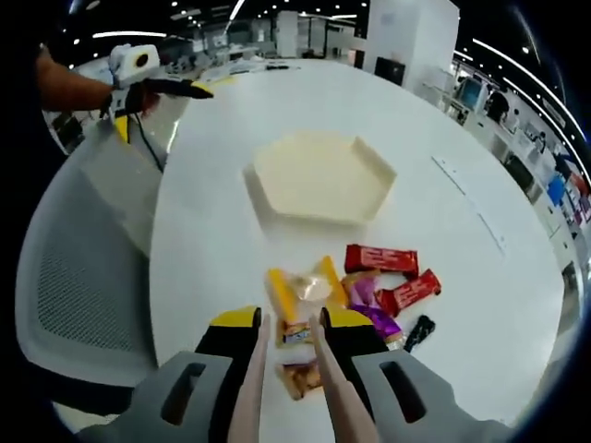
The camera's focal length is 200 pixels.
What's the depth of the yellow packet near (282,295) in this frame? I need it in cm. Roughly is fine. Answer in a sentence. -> Along the camera's viewing axis, the yellow packet near (282,295) is 17 cm out.
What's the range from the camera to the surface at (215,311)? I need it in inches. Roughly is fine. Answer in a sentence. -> Relative to the camera, the surface at (215,311) sits at a depth of 7 in.
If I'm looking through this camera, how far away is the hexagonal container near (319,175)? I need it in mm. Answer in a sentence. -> The range from the camera to the hexagonal container near (319,175) is 293 mm.
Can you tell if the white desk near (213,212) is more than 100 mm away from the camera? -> Yes
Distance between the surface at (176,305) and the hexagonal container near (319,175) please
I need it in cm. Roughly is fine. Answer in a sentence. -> The segment joining the surface at (176,305) and the hexagonal container near (319,175) has a length of 26 cm.
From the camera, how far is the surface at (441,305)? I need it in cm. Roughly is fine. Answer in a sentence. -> The surface at (441,305) is at a depth of 18 cm.
